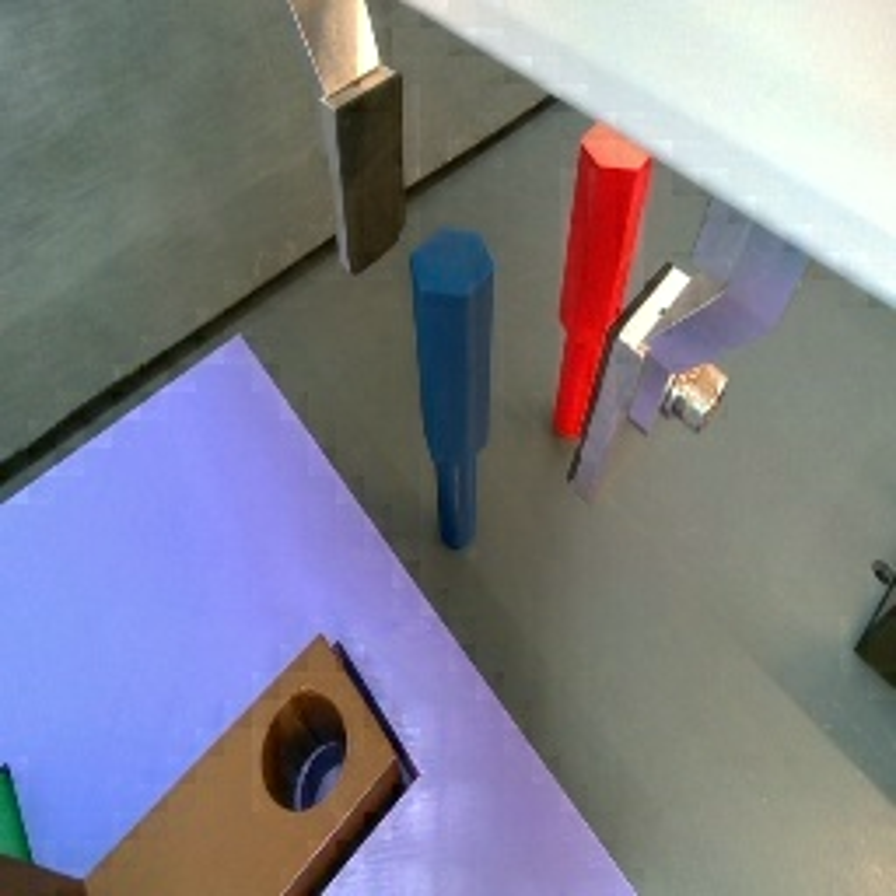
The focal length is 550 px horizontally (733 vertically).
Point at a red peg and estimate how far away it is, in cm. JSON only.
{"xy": [614, 176], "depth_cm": 16.3}
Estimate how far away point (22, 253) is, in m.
0.238
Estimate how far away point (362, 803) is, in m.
0.119
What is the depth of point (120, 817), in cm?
12.6
